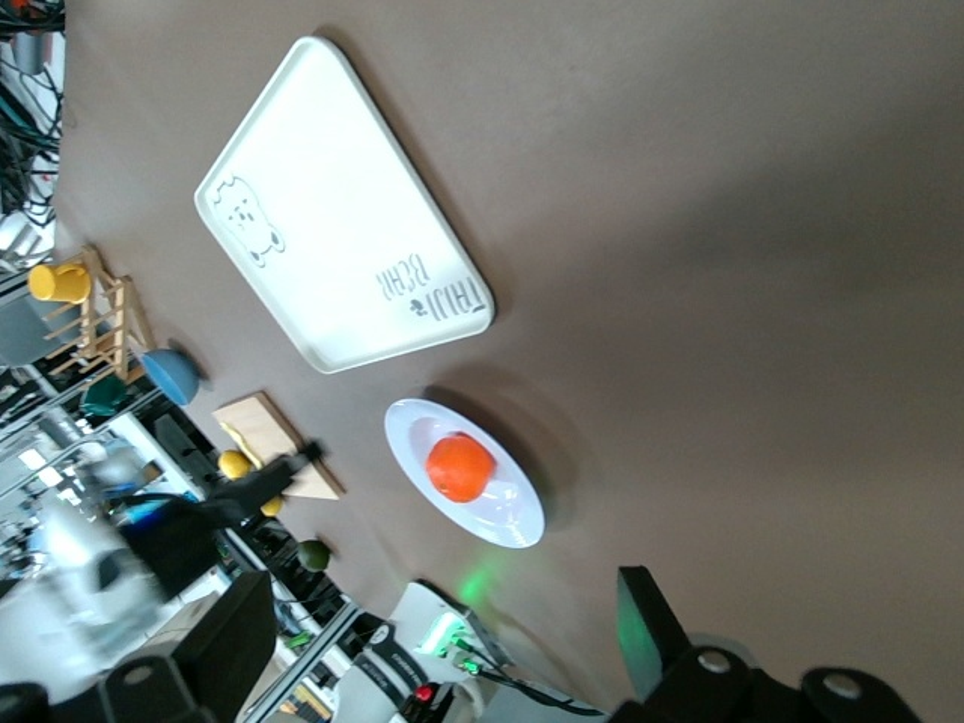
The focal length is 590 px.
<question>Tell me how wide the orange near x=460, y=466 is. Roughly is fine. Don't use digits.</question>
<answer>Seven centimetres.</answer>
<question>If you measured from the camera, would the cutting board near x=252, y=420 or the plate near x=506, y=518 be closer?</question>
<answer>The plate.</answer>
